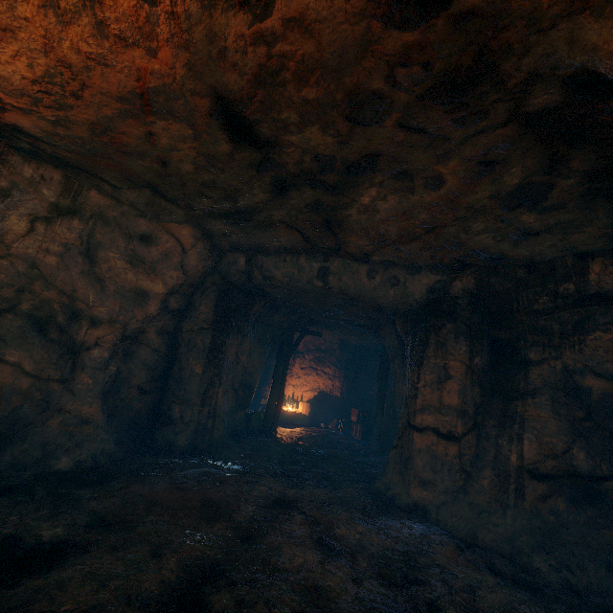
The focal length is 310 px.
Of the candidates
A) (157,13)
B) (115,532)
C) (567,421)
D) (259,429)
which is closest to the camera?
(157,13)

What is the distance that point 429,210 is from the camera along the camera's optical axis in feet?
16.4

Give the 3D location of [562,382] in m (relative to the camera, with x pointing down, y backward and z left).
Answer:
(1.56, -6.29, -5.26)

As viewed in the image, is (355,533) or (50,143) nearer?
(50,143)

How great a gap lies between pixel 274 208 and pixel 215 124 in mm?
2403

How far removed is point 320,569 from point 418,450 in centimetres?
342

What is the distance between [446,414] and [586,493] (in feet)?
8.74

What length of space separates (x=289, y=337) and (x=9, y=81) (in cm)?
1035

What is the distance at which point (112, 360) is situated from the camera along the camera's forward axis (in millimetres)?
6707

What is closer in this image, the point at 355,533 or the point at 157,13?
the point at 157,13

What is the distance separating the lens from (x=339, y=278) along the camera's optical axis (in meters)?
7.68

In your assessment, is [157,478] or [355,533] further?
[157,478]

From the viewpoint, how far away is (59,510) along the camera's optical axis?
391 centimetres

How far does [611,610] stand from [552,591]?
0.70 metres

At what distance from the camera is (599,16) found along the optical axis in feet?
6.33

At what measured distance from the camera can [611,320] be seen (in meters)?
5.68

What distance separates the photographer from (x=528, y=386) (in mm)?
6379

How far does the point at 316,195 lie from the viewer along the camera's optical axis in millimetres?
5195

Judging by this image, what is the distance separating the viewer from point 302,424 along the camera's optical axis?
15.6 metres

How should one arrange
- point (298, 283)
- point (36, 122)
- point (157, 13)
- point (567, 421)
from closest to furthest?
1. point (157, 13)
2. point (36, 122)
3. point (567, 421)
4. point (298, 283)

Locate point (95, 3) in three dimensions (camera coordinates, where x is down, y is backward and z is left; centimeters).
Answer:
(-231, -233, 161)

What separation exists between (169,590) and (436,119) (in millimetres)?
5367

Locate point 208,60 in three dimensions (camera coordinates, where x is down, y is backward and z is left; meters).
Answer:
(-2.17, -2.71, 0.87)
